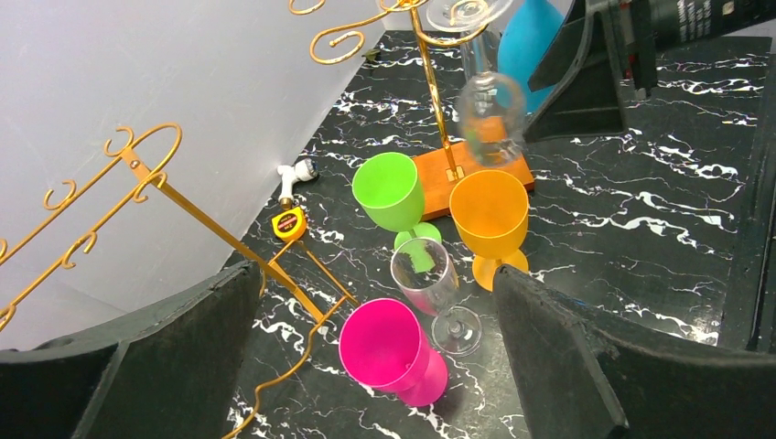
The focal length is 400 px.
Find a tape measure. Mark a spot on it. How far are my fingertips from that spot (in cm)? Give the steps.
Where the fingertips would meet: at (374, 270), depth ≈ 14.9 cm
Tape measure: at (289, 223), depth ≈ 69.6 cm
Ahead = object depth - fingertip depth = 69.6 - 14.9 = 54.7 cm
Right of the fingertips ≈ -15.8 cm
Down from the fingertips ≈ -1.7 cm
Total distance = sqrt(ahead^2 + right^2 + down^2) = sqrt(54.7^2 + (-15.8)^2 + (-1.7)^2) = 57.0 cm
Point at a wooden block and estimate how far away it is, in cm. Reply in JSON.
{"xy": [432, 165], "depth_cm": 65.7}
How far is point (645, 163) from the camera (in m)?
0.56
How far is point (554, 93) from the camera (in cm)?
30.1
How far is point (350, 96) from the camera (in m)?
0.85
